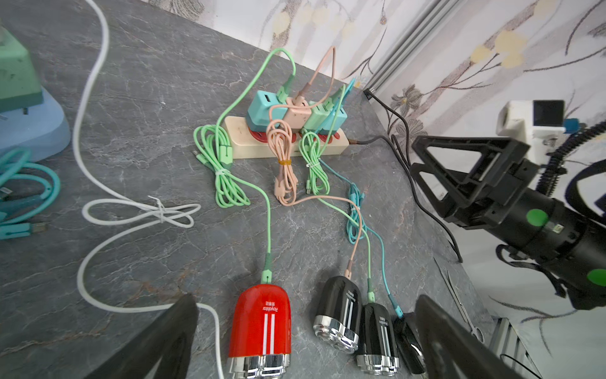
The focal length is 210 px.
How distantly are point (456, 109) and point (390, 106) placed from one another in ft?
0.616

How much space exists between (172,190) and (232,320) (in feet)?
0.447

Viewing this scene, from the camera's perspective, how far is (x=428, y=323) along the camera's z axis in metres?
0.083

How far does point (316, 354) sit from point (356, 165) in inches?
13.20

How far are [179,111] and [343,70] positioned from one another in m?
0.522

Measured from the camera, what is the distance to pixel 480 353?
0.064 metres

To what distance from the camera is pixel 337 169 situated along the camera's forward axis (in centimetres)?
42.0

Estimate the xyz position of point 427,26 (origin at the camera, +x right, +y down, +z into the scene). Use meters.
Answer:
(0.333, -0.422, 0.593)

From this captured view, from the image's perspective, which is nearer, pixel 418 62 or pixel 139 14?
pixel 139 14

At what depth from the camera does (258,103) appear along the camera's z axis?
27.3cm

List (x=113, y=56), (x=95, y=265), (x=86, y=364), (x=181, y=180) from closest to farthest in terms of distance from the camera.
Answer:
(x=86, y=364) < (x=95, y=265) < (x=181, y=180) < (x=113, y=56)

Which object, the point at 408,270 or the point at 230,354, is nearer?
the point at 230,354

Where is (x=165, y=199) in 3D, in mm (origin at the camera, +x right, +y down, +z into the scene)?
(-144, 12, 213)

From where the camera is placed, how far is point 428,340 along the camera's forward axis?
0.274 ft

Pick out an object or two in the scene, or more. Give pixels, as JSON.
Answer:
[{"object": "green cable", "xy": [269, 229]}]

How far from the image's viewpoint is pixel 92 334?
147 mm

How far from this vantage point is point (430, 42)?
0.610 metres

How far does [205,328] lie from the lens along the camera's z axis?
18.5 centimetres
